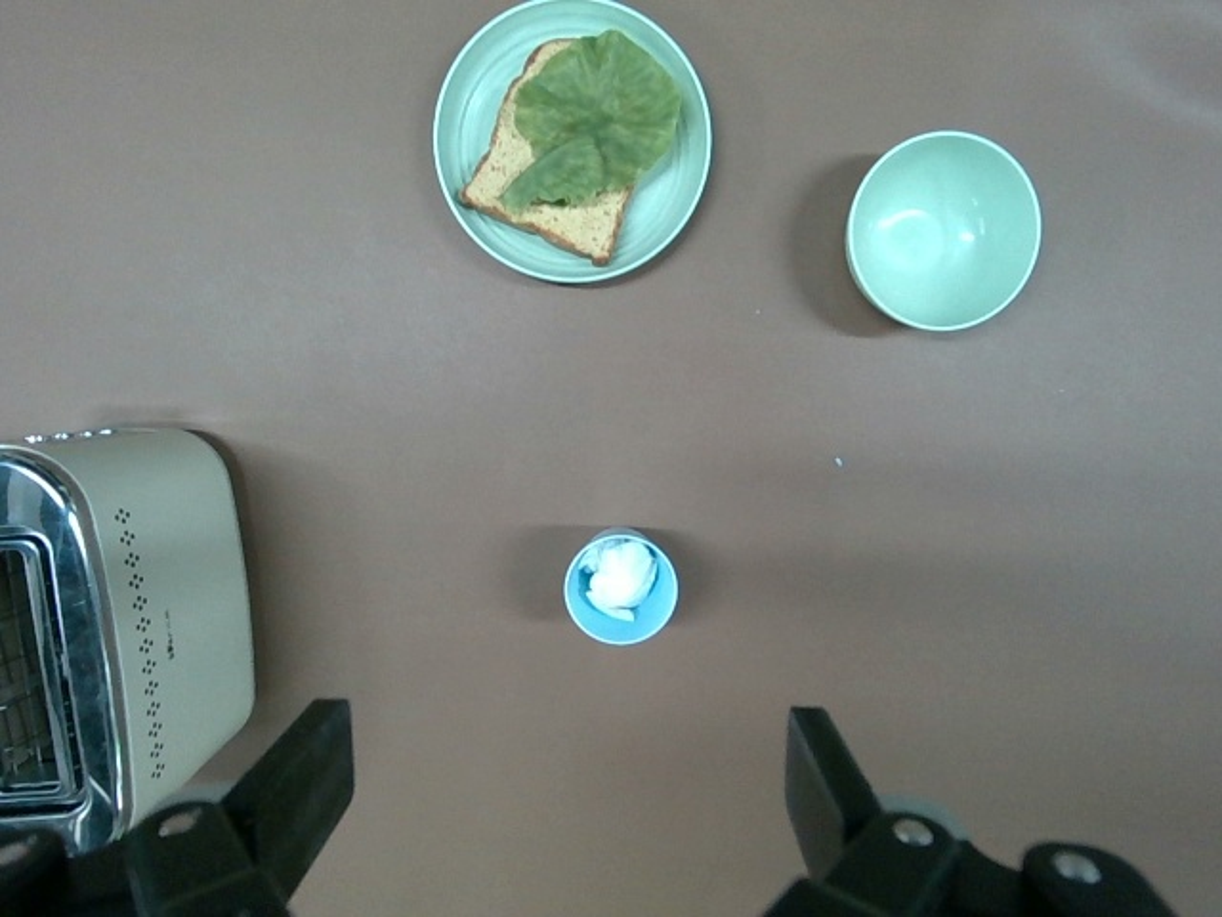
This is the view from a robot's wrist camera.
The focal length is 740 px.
Input: At what distance from the camera does the lettuce leaf appear? No need to be exact.
Output: 52 centimetres
Input: Any idea how wide the green bowl is? No need to be exact.
Output: 13 centimetres
Input: Checking: how far is the green bowl at (944, 230) from the silver toaster at (115, 621)? No need to be exact.
Output: 61 centimetres
Input: Okay, the silver toaster versus the green bowl: which one's closer to the camera?
Output: the silver toaster
